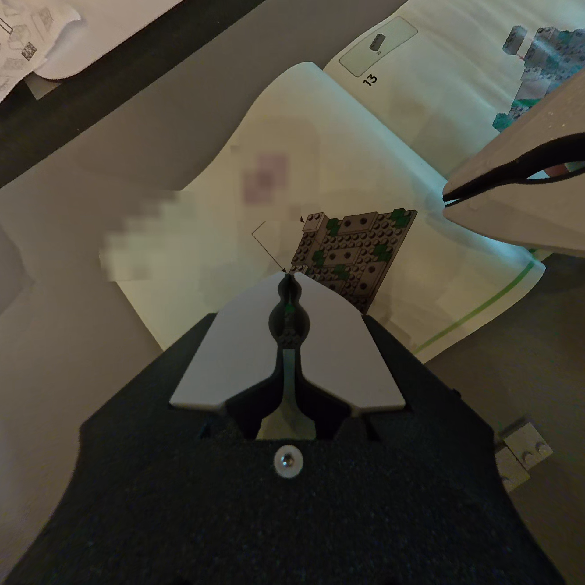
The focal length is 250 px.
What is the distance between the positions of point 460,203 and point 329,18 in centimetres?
18.3

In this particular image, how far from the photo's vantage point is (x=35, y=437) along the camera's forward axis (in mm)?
145

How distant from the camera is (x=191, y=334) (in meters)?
0.084

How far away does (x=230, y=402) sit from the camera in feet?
0.210

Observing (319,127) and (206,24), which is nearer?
(319,127)

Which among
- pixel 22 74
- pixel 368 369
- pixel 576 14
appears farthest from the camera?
pixel 22 74

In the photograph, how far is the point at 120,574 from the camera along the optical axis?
36 millimetres

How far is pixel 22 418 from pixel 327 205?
0.723 ft

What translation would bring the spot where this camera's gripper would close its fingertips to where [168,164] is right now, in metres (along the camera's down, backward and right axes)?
(-0.078, -0.024, -0.083)

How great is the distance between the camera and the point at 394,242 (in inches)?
5.02

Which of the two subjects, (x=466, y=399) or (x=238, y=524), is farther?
(x=466, y=399)

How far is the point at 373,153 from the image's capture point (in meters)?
0.133

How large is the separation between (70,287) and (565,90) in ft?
0.811

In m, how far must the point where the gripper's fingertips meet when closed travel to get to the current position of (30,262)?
0.176

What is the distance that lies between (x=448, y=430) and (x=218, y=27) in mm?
275

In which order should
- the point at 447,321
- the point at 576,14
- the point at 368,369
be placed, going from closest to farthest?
the point at 368,369
the point at 447,321
the point at 576,14

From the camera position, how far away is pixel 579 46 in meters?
0.152

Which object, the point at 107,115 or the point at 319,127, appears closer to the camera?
the point at 319,127

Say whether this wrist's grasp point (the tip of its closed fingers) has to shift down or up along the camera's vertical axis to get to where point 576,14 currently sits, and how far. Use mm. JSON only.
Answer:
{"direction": "up", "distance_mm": 166}

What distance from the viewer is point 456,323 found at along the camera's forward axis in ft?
0.396

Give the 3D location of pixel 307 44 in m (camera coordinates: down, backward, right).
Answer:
(-0.174, -0.172, 0.011)

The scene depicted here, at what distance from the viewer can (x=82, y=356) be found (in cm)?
15.1

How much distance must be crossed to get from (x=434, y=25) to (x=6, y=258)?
1.071 feet

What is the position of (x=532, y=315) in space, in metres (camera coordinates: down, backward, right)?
(0.012, -0.132, 0.130)

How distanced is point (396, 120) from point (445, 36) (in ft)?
0.230

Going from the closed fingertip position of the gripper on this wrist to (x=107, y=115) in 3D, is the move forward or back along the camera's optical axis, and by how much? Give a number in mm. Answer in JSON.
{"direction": "forward", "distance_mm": 34}

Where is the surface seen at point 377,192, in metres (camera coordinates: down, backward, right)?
(-0.053, -0.130, 0.045)
